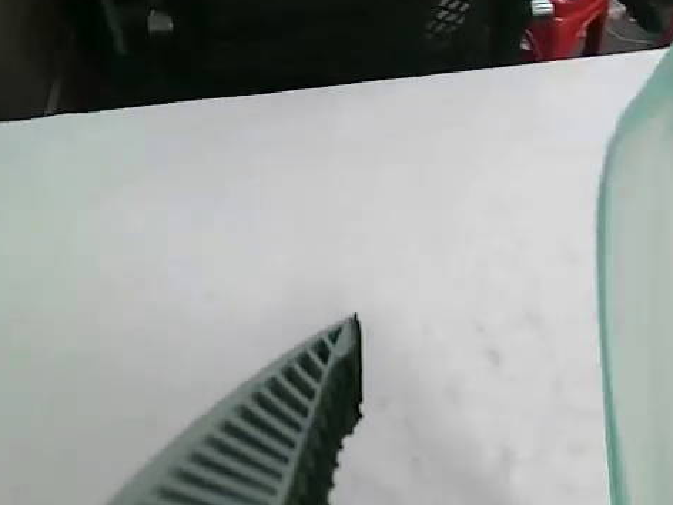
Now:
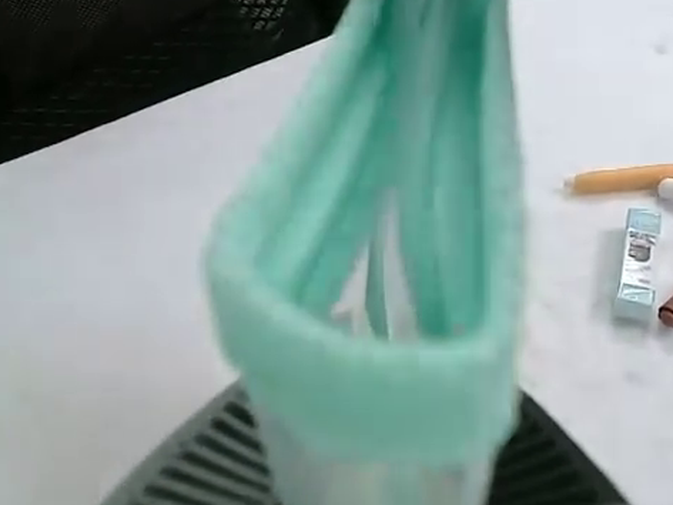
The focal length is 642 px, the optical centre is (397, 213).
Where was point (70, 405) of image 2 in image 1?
[236, 302]
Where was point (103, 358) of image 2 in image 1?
[268, 273]
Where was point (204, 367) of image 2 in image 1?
[347, 309]
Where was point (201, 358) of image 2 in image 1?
[346, 301]
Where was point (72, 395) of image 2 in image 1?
[238, 294]
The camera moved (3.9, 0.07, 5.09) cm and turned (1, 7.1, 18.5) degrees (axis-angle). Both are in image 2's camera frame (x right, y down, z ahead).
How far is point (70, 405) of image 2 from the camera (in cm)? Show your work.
Same point in image 1: (236, 302)
Lens distortion: small
Without the rotation = (236, 302) rotated by (-1, -7.1, -18.5) degrees = (190, 378)
Shift in x = 190 - 70 = 120 px
Pixels from centre = 190 - 397 = -207 px
Depth = (focal length * move right - pixels from centre * move ahead) / shift = (642 * 3.9 - (-207) * 5.09) / 120 = (2503.8 - (-1053.63)) / 120 = 3557.43 / 120 = 29.6 cm
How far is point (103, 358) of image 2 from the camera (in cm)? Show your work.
Same point in image 1: (268, 273)
Lens distortion: small
Without the rotation = (268, 273) rotated by (-1, -7.1, -18.5) degrees = (213, 338)
Shift in x = 213 - 103 = 110 px
Pixels from centre = 213 - 397 = -184 px
Depth = (focal length * move right - pixels from centre * move ahead) / shift = (642 * 3.9 - (-184) * 5.09) / 110 = (2503.8 - (-936.56)) / 110 = 3440.36 / 110 = 31.3 cm
